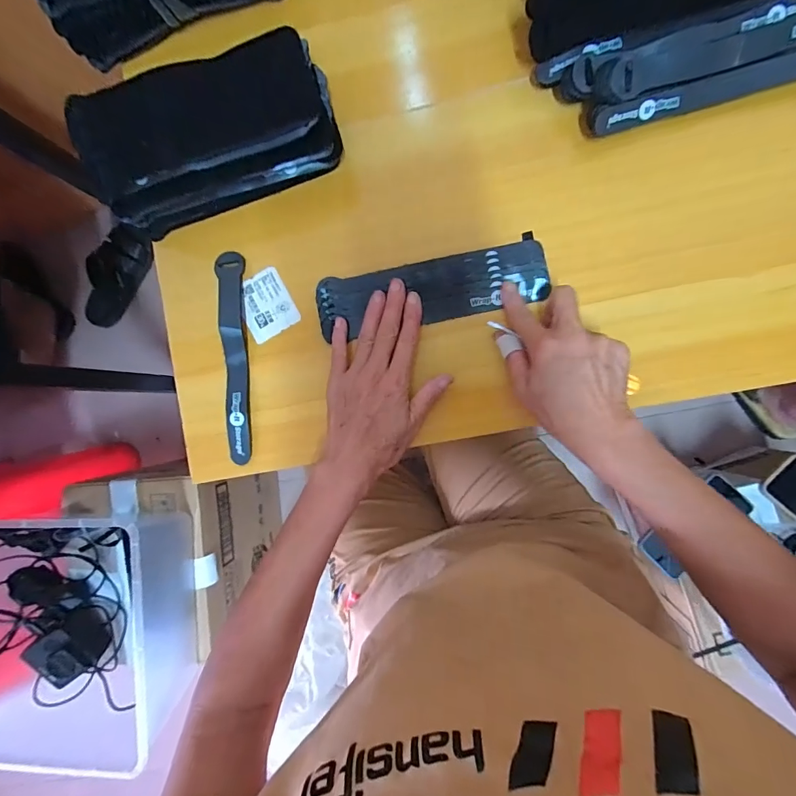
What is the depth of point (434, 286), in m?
0.361
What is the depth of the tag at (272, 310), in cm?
38.8
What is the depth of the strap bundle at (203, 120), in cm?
35.7
